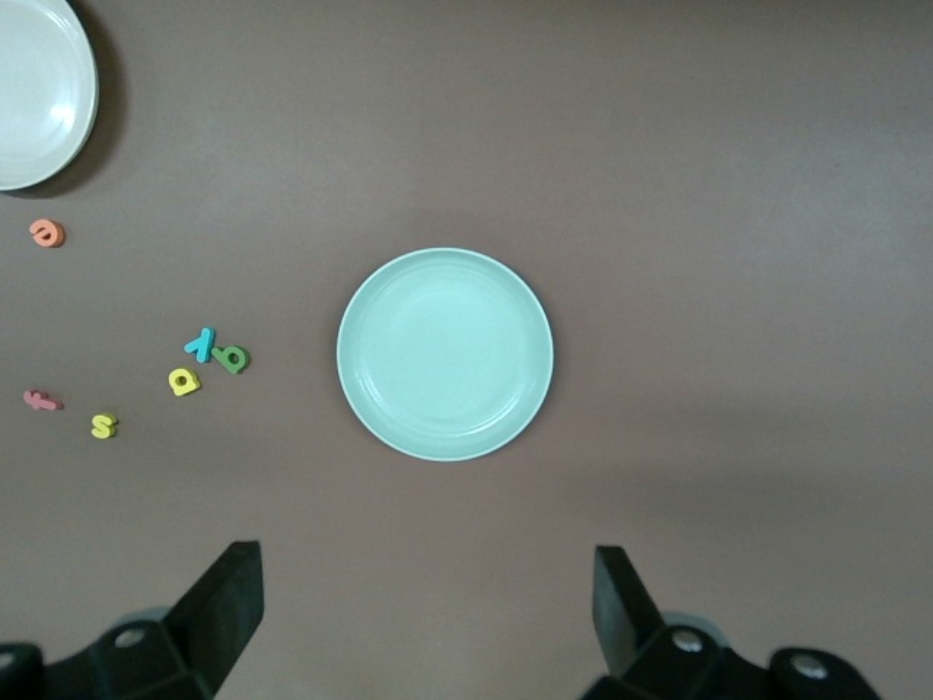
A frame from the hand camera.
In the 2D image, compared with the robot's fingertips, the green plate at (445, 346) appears higher.
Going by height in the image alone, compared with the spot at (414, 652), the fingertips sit higher.
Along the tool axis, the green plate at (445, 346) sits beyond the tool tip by 37.8 cm.
